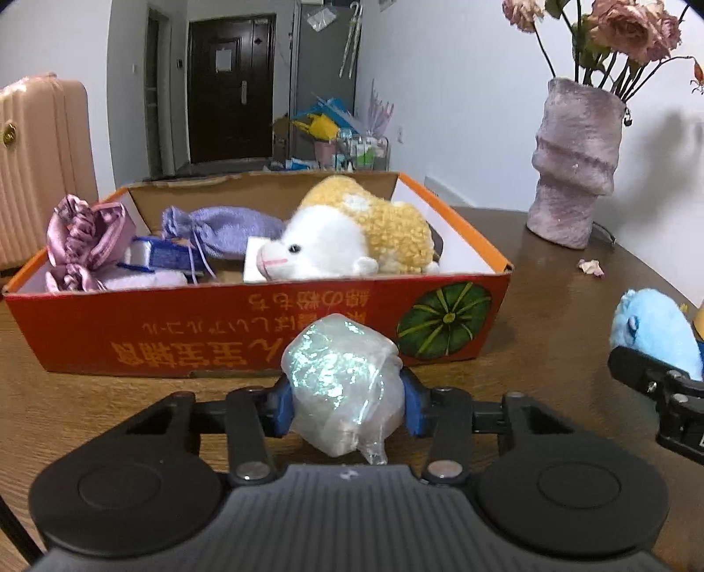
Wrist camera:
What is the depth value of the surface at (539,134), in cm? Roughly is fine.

38 centimetres

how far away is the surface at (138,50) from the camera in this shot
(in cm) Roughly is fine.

185 centimetres

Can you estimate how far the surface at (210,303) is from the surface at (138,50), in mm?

3315 millimetres

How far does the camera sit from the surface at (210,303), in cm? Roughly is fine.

15 centimetres

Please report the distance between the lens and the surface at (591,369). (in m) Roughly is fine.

0.20 metres

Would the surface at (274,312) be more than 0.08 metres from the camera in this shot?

Yes

